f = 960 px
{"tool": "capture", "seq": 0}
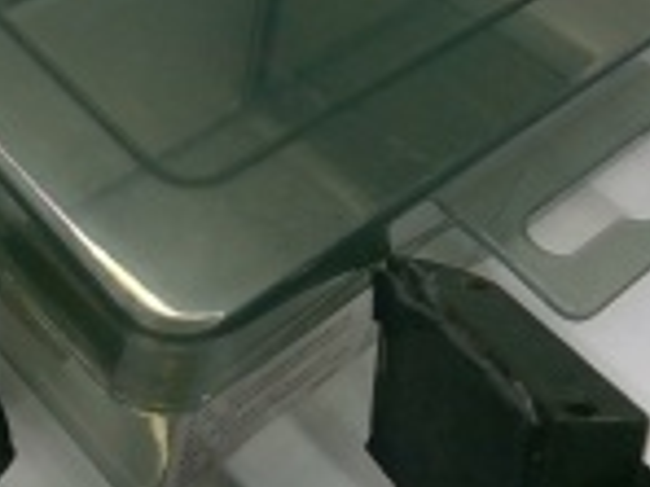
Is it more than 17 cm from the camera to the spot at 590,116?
No.

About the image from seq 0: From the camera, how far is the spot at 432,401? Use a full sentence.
The camera depth at the spot at 432,401 is 8.5 cm.

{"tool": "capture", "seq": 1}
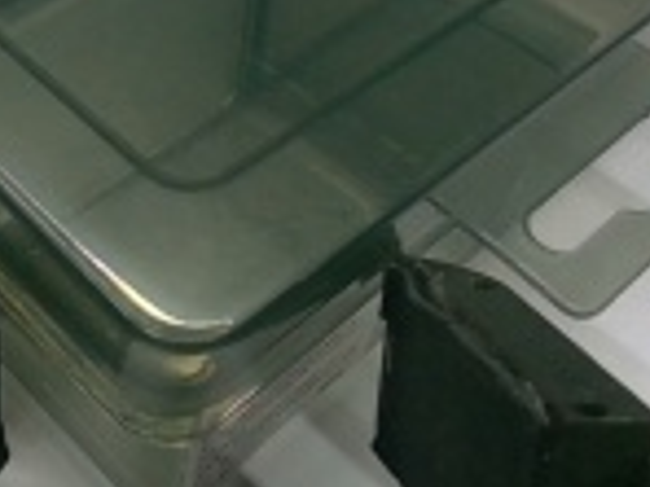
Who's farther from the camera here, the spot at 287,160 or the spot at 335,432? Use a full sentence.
Of the two, the spot at 287,160 and the spot at 335,432, the farther is the spot at 335,432.

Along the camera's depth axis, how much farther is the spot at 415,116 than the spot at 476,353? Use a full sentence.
The range offset of the spot at 415,116 beyond the spot at 476,353 is 2.4 cm.

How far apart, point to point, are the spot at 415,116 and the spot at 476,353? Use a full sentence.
The distance separating the spot at 415,116 and the spot at 476,353 is roughly 3.3 cm.

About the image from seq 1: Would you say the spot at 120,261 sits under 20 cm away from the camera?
Yes.

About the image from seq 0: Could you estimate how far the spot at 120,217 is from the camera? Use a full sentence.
Measured from the camera, the spot at 120,217 is 9.3 cm away.

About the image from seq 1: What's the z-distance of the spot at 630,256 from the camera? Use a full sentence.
Seen from the camera, the spot at 630,256 lies at a depth of 11.6 cm.

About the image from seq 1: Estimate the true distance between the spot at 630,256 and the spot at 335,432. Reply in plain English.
Straight-line distance, the spot at 630,256 to the spot at 335,432: 4.4 cm.

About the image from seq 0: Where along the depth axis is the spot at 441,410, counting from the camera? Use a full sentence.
The distance between the lens and the spot at 441,410 is 8.4 cm.

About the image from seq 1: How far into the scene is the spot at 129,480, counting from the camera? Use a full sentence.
The estimated depth of the spot at 129,480 from the camera is 11.3 cm.

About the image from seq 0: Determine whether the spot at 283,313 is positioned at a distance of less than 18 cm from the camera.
Yes.

